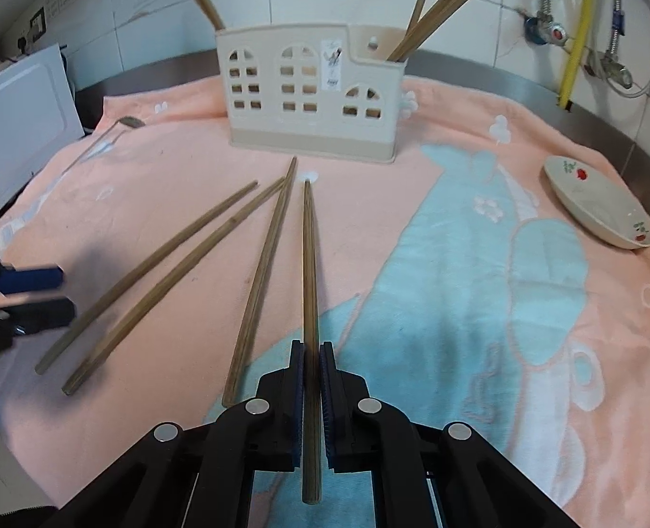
Prompt: Is the camera closer to the spot at (330, 312) than to the spot at (210, 207)? Answer yes or no.
Response: yes

Prompt: Verify: the spot at (160, 64) has smaller depth from the camera than the holder at (309, 96). Answer yes or no.
Response: no

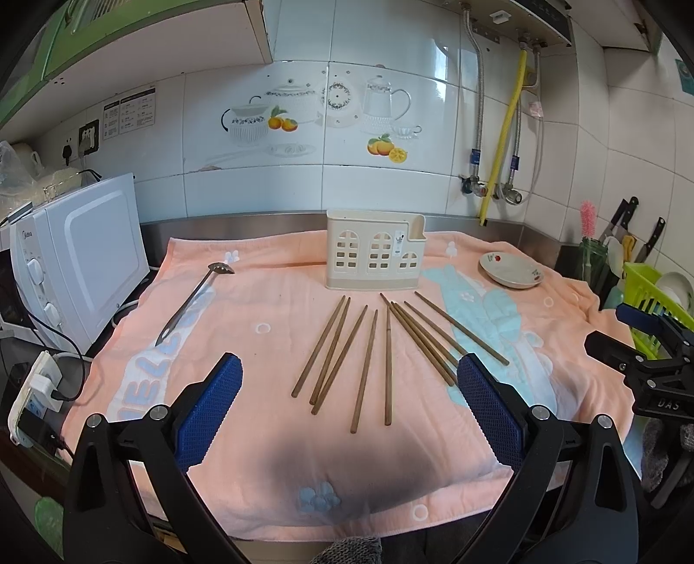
Prompt: Is the camera closer to the spot at (564, 267) than to the holder at (374, 256)? Answer yes or no.
Response: no

Prompt: Verify: the spot at (382, 429) has smaller depth from the camera than the towel at (269, 451). Answer yes or no.
Response: no

